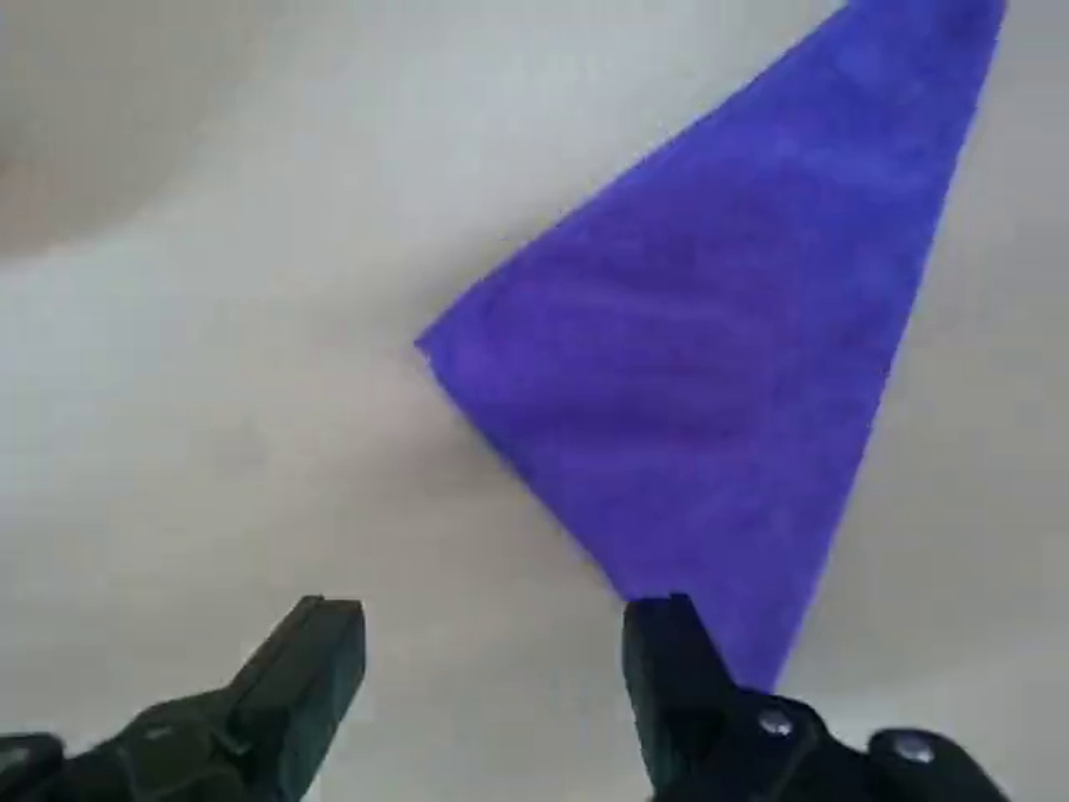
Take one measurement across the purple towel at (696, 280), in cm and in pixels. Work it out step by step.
Physical size ≈ 15.7 cm
Edge pixels: (552, 230), (894, 349)
Size in pixels = √((894 - 552)² + (349 - 230)²) = 362 px
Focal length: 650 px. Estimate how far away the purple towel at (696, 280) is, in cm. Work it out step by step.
Distance from the camera = focal length × physical size / size in pixels = 650 × 15.7 / 362 = 28.2 cm
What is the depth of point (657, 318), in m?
0.276
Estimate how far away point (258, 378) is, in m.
0.292
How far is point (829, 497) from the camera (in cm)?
30.3
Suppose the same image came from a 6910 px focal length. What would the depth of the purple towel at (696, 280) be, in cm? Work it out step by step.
Distance from the camera = focal length × physical size / size in pixels = 6910 × 15.7 / 362 = 299.7 cm
